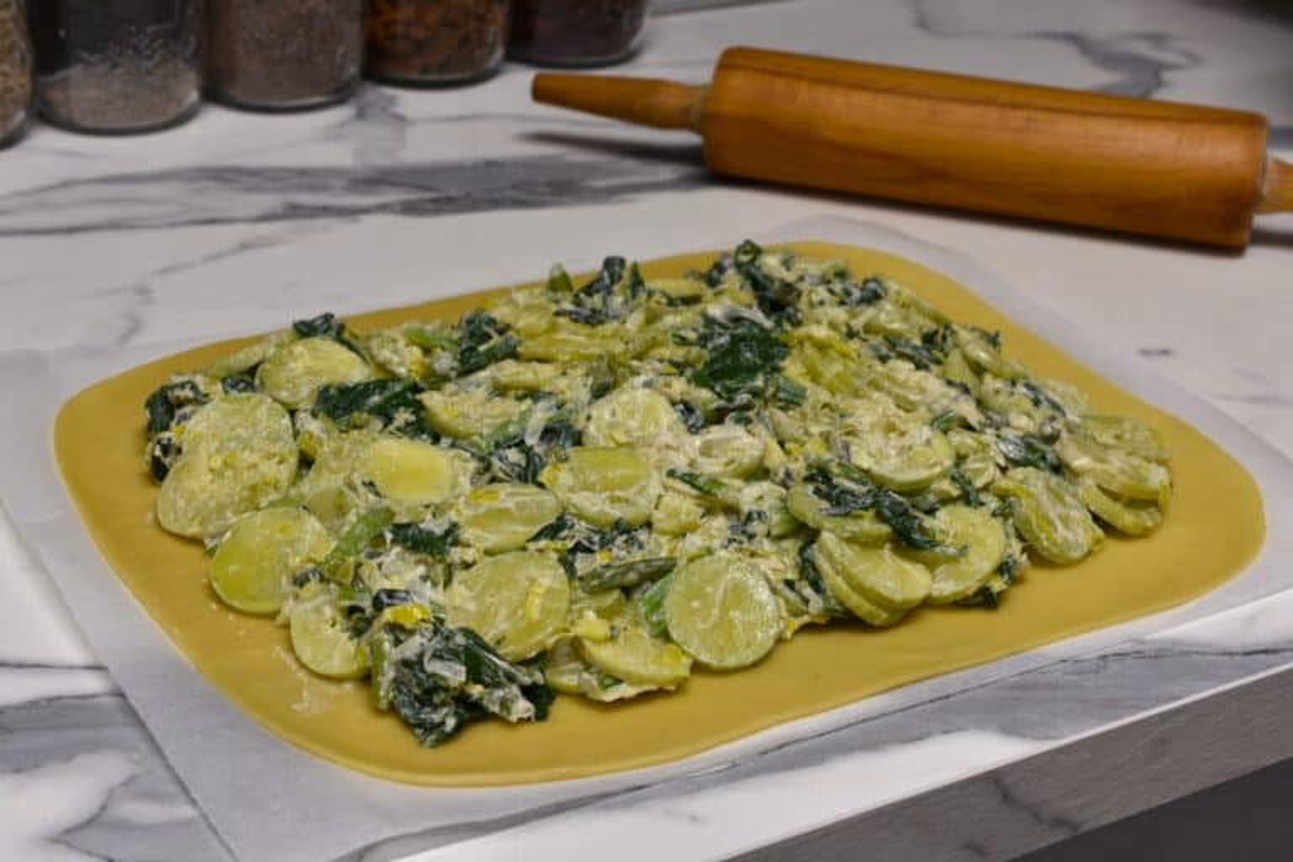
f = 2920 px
Compare the depth of the yellow pastry sheet at pixel <711, 697> and the rolling pin handle at pixel <625, 98>. Which is farther?
The rolling pin handle

So which is larger, the yellow pastry sheet at pixel <711, 697> or else the cooked spinach leaf at pixel <453, 682>?
The yellow pastry sheet

I need the width of the wooden rolling pin. (in centimeters)
5.4 cm

will need to grip the cooked spinach leaf at pixel <453, 682>, how wide is it
(in centimeters)
3.5 cm

Camera-to-cooked spinach leaf at pixel <453, 682> range? (in centimeters)
89.6 cm

Length of the sliced zucchini at pixel <228, 465> (longest side)? (in centimeters)
5.6 cm

